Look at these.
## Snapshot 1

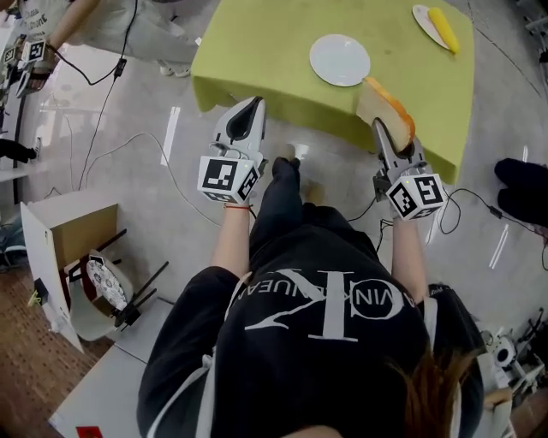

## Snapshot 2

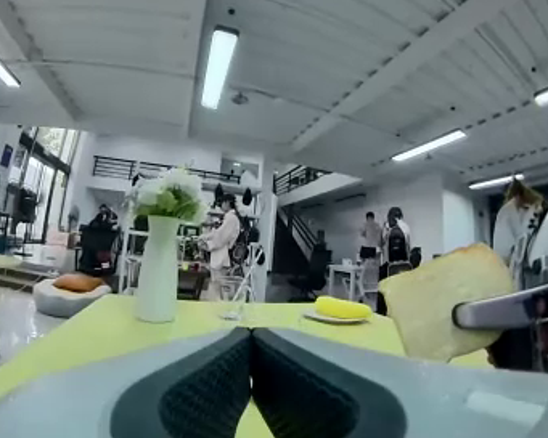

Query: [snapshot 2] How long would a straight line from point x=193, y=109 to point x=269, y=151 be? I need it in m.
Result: The 3D distance between point x=193, y=109 and point x=269, y=151 comes to 1.5 m.
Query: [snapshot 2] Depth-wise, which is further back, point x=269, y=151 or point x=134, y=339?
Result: Out of point x=269, y=151 and point x=134, y=339, the one further from the camera is point x=269, y=151.
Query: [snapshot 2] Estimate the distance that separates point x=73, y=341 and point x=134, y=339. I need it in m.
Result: In the real scene, point x=73, y=341 and point x=134, y=339 are separated by 0.1 m, point to point.
